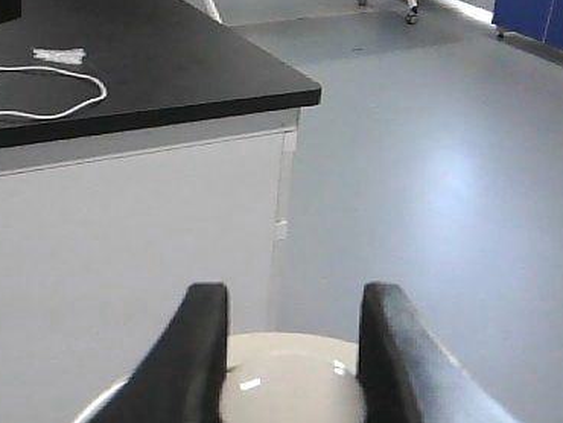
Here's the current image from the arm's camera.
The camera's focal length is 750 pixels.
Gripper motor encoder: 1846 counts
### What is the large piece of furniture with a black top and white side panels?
A counter or workbench

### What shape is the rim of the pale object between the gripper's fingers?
Its rim is rounded.

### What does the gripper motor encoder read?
The gripper motor encoder reads 1846 counts.

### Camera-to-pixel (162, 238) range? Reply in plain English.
I'd say 1050 mm.

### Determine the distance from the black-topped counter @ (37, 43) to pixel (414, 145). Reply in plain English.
About 1944 mm, straight-line.

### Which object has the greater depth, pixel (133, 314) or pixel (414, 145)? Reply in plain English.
The farther one is pixel (414, 145).

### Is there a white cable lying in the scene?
Yes, a white cable is lying on the dark surface.

